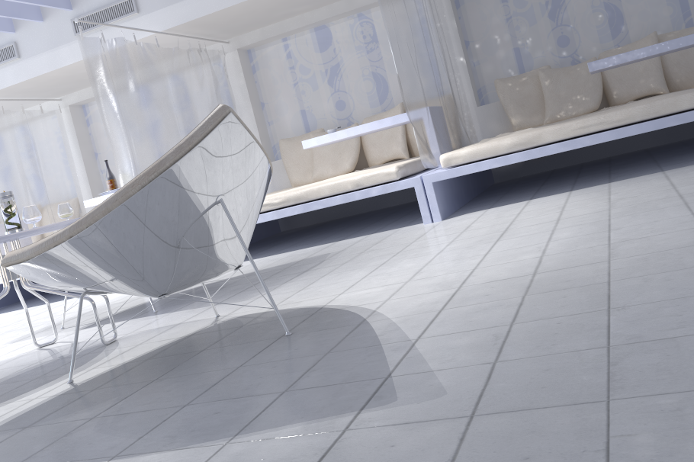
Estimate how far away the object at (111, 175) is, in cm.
617.6
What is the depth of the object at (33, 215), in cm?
265.1
